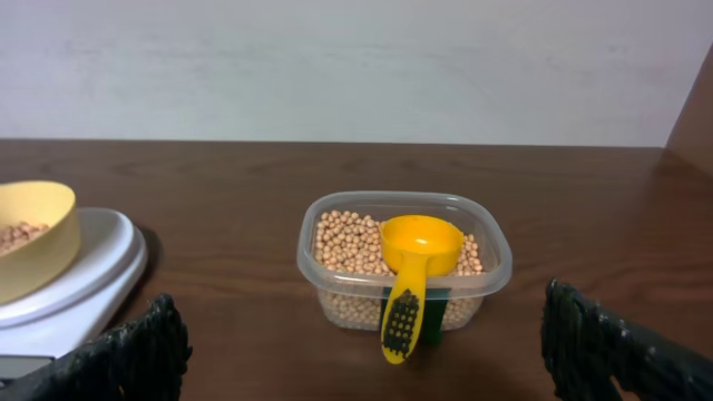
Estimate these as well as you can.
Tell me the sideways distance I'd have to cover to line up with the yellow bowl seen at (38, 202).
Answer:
left by 10.9 inches
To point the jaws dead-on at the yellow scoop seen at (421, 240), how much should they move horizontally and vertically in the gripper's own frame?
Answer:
right by 2.2 inches / down by 3.4 inches
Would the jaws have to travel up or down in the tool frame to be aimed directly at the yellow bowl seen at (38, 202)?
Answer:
down
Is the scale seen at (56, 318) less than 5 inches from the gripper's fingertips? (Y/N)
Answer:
N
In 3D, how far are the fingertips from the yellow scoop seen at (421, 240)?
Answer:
8.5 inches
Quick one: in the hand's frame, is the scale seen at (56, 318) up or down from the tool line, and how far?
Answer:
down by 4.8 inches
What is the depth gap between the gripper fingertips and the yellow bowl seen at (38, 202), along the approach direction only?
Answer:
8.3 inches
